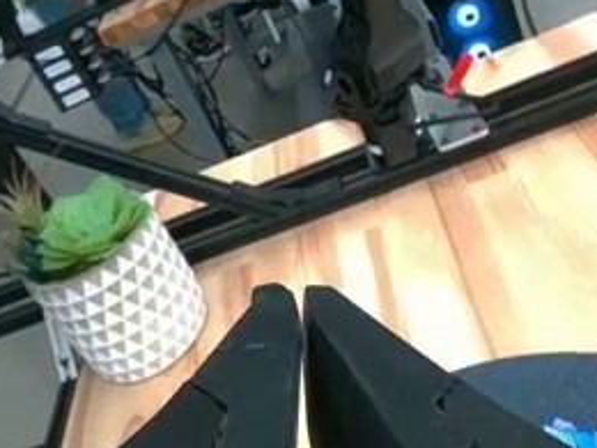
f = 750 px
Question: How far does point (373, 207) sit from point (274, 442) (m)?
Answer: 0.681

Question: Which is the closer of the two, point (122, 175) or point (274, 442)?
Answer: point (274, 442)

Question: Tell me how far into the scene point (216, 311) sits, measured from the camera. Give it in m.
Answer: 0.710

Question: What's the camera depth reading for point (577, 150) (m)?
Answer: 0.681

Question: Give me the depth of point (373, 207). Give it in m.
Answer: 0.740

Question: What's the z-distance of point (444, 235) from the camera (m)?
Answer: 0.665

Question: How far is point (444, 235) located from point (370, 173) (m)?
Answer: 0.121

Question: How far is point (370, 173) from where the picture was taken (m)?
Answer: 0.754

